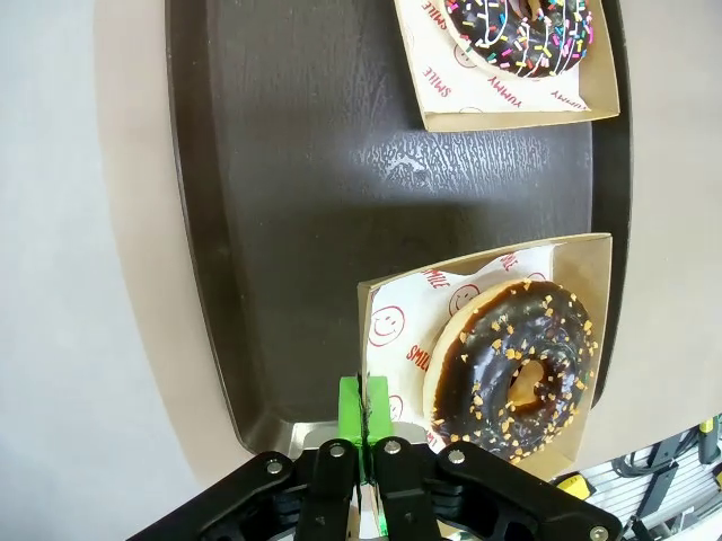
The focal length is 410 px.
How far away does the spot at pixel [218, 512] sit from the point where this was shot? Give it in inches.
3.0in
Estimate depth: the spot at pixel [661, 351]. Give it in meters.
0.304m
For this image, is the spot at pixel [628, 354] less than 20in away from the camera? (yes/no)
yes
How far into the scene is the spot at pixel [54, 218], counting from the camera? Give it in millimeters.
245mm
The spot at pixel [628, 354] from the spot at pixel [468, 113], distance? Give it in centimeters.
25.3cm
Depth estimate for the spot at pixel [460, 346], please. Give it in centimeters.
15.3cm
